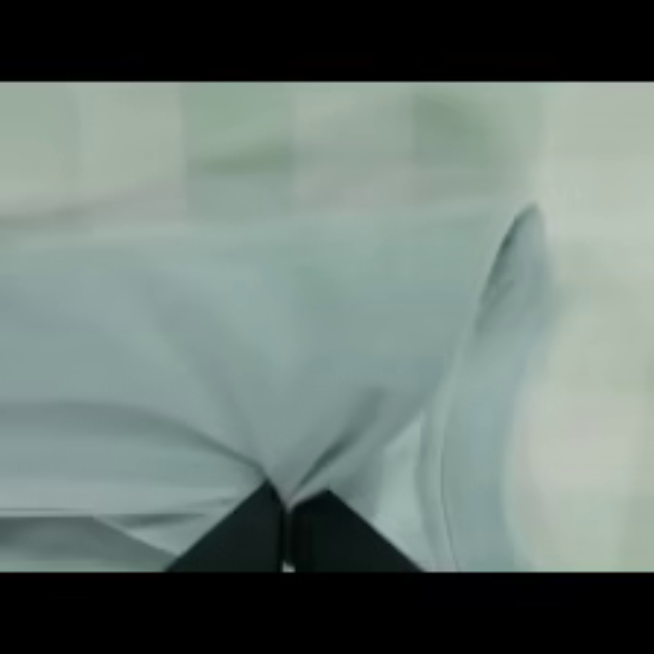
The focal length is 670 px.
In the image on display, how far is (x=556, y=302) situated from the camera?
0.229 metres

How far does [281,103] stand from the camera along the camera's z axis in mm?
227

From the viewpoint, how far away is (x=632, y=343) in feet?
0.744

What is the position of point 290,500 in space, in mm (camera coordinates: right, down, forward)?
(2, 38, 184)

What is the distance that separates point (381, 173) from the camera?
228 mm

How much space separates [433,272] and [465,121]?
50 millimetres

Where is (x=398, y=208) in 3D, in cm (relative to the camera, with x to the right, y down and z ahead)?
(4.0, -5.4, 23.1)

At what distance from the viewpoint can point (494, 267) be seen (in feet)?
0.754

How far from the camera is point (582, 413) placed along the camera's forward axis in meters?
0.237

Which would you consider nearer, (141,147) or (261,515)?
(261,515)

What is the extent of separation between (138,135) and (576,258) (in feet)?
0.516

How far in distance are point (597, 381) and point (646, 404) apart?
0.018 meters

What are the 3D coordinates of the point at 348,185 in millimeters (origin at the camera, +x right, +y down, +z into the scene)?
(22, -62, 232)

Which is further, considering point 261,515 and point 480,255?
point 480,255

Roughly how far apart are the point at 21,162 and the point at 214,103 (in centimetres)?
7.8

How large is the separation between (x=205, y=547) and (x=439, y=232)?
0.142 m

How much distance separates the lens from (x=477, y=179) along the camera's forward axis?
0.223m

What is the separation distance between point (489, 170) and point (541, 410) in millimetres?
86

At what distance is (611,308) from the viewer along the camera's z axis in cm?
22.5

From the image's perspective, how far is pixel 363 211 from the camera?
234mm
